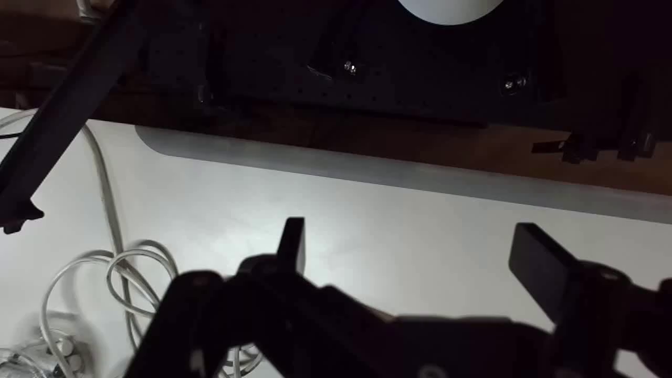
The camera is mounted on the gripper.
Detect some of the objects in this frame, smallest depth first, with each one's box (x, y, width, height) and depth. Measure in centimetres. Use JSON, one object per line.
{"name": "white cable", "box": [0, 109, 263, 269], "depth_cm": 54.5}
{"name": "white round object", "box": [56, 338, 18, 18], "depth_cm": 55.9}
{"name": "white round object", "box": [67, 355, 16, 17], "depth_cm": 56.3}

